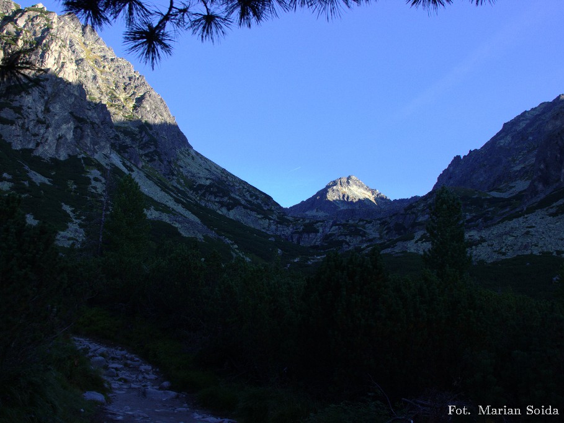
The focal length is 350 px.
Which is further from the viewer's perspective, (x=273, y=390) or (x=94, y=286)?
(x=94, y=286)

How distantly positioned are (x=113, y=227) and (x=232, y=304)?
25.0m

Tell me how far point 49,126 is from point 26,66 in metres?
86.9

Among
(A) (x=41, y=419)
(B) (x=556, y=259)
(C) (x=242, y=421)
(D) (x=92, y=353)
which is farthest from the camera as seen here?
(B) (x=556, y=259)

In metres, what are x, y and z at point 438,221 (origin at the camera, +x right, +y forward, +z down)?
(12.91, 29.57, 0.85)

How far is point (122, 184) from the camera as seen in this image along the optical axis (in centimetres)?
3692

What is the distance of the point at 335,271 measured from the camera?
9370 millimetres

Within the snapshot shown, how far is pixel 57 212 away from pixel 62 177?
66.3 feet

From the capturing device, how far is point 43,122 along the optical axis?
74.2 metres

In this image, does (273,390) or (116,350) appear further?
(116,350)

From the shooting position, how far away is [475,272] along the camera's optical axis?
52041 millimetres

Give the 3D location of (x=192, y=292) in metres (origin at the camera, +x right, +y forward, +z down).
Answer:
(-4.43, 17.13, 4.00)

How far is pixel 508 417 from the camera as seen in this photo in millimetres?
6068

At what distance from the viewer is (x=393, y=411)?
22.1ft

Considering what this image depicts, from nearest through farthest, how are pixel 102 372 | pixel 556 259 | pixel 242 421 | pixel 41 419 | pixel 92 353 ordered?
pixel 41 419, pixel 242 421, pixel 102 372, pixel 92 353, pixel 556 259

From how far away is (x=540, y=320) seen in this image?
24.5 feet

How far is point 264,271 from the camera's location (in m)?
14.4

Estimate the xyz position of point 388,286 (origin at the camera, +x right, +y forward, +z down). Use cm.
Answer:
(274, 921, 194)

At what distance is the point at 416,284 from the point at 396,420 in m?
4.27

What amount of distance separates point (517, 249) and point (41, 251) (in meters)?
71.7

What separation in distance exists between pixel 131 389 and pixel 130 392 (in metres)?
0.37

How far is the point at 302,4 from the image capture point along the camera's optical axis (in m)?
5.99
